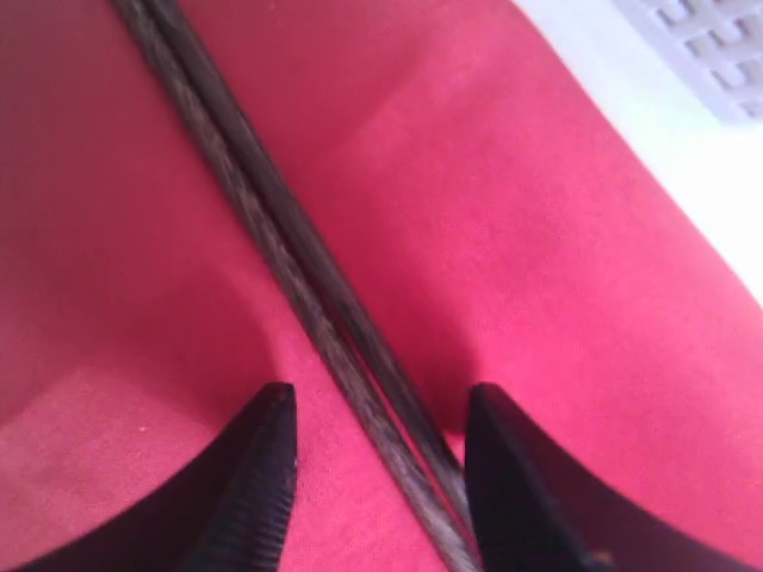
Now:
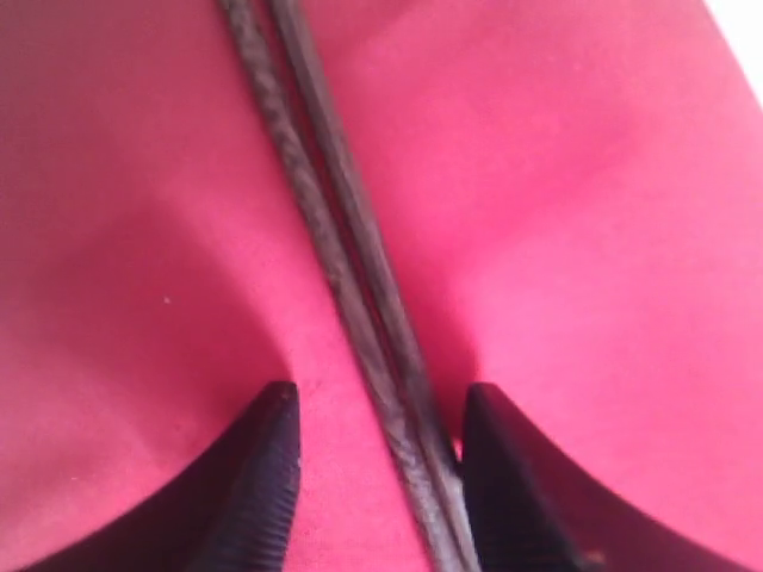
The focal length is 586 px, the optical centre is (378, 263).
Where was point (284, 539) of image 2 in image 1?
on the gripper
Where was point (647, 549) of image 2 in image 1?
on the gripper
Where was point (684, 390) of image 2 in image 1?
[634, 463]
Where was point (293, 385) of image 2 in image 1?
on the gripper
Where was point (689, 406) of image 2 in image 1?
[641, 478]
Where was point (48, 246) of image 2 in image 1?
[37, 395]
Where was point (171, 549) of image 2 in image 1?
on the gripper
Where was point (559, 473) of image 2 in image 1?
on the gripper
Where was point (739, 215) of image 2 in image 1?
[654, 298]
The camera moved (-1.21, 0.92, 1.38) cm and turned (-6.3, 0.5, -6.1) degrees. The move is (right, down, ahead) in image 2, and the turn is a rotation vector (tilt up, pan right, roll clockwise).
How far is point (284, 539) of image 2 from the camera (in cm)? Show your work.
Match in image 1: it moves with the camera, so can't triangulate
Depth by eye ≈ 10.4 cm
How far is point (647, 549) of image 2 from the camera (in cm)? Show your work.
Match in image 1: it moves with the camera, so can't triangulate
Depth by eye ≈ 6.5 cm
